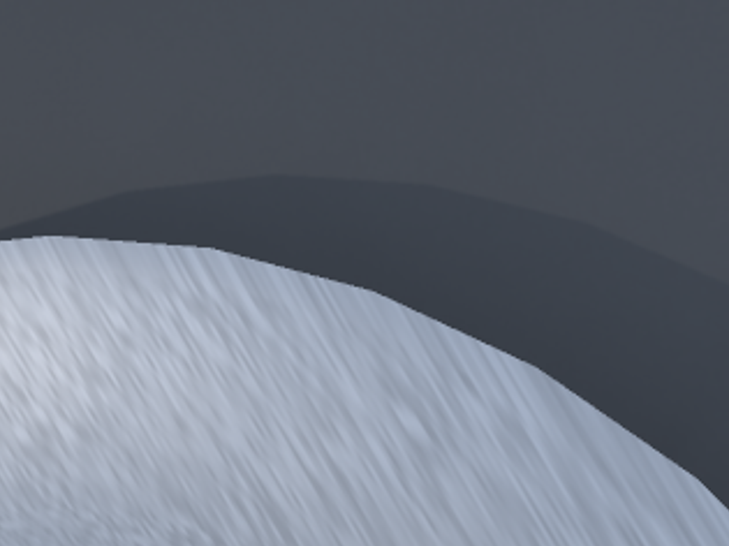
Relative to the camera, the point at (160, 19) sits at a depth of 12.2 centimetres.
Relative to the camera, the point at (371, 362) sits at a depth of 10.3 centimetres.
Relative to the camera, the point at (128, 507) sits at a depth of 10.9 centimetres.
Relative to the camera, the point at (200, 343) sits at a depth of 10.6 centimetres.
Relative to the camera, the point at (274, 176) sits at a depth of 11.9 centimetres.
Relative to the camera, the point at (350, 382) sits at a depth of 10.3 centimetres.
